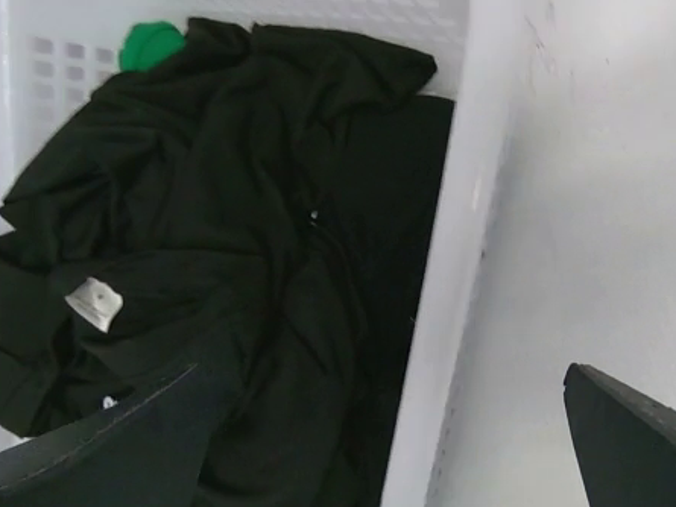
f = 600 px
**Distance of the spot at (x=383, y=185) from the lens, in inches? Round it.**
Estimated at 10in.

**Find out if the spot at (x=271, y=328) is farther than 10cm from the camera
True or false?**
true

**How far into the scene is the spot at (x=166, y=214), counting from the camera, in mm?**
276mm, roughly.

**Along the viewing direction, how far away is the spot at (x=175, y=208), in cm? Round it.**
Roughly 27cm.

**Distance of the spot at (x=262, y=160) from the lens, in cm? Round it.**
Estimated at 28cm.

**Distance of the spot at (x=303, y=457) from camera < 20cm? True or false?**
false

